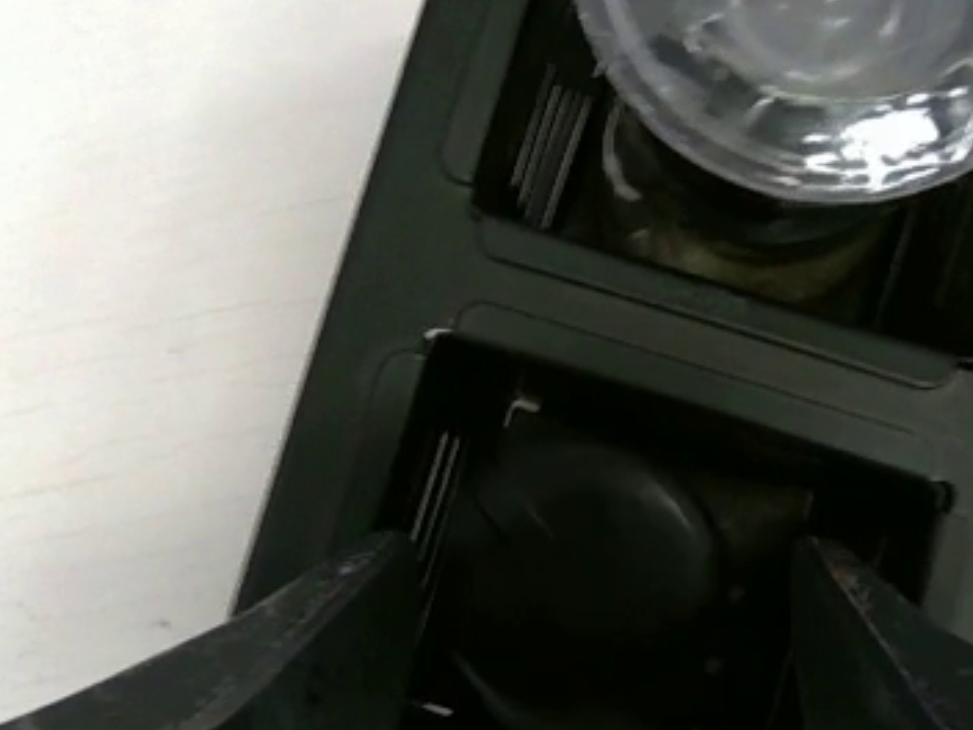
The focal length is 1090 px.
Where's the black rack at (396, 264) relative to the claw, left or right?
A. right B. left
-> B
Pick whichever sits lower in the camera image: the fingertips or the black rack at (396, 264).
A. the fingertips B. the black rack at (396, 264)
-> A
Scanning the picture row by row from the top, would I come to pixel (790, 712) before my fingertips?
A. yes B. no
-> B
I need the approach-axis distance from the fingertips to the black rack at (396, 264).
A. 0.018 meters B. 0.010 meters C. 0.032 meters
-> C
